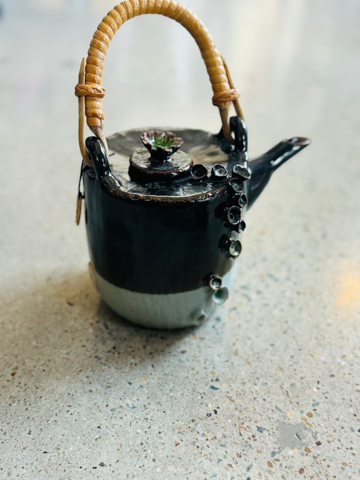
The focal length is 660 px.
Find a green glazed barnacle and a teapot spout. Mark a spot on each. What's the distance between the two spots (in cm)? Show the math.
Green glazed barnacle: at (161, 144), depth ≈ 56.0 cm
Teapot spout: at (271, 164), depth ≈ 59.4 cm
Gap in the image plane ≈ 9.9 cm
Depth gap = 59.4 - 56.0 = 3.4 cm
Total distance = √(gap in the image plane² + depth gap²) = √(9.9² + 3.4²) = 10.5 cm
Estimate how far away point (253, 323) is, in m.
0.631
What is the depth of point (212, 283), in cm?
56.3
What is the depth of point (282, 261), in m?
0.717
